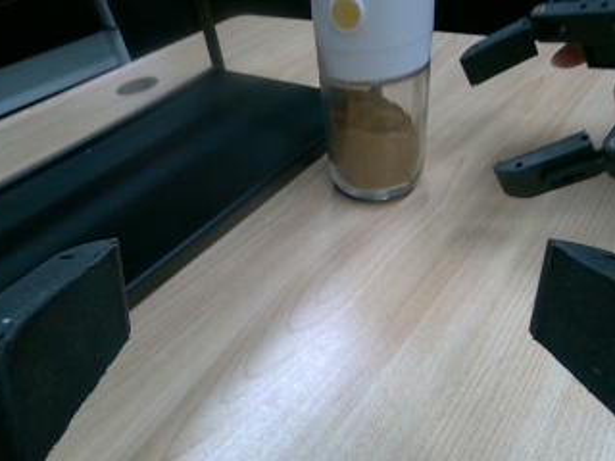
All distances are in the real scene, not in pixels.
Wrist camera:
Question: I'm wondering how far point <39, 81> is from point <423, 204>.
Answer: Approximately 152.7 centimeters.

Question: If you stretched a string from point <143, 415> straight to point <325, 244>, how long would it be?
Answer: Straight line: 11.9 centimeters.

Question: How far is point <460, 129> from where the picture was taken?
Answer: About 30.0 centimeters.

